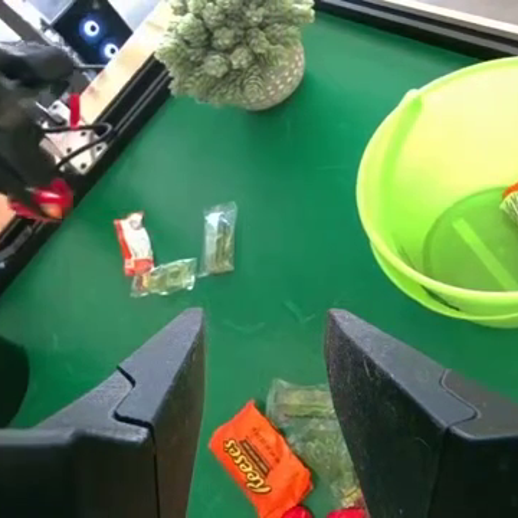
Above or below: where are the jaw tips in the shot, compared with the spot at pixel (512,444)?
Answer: Above
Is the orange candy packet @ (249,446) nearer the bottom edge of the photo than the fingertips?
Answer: Yes
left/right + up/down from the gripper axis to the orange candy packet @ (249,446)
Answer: Right by 0.3 centimeters, down by 20.5 centimeters
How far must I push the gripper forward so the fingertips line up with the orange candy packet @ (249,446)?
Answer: About 18.5 centimeters
